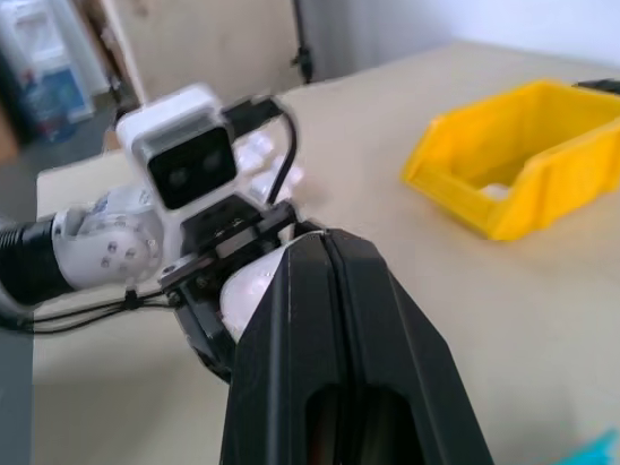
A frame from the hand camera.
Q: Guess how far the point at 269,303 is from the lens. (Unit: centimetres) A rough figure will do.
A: 7 centimetres
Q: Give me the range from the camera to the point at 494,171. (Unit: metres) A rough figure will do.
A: 0.48 metres
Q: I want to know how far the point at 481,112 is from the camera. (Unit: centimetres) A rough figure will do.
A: 45 centimetres
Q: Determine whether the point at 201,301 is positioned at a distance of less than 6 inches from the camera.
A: no
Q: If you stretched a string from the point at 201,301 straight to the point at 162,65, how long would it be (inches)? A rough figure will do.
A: 37 inches
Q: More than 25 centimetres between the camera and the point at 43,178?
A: yes
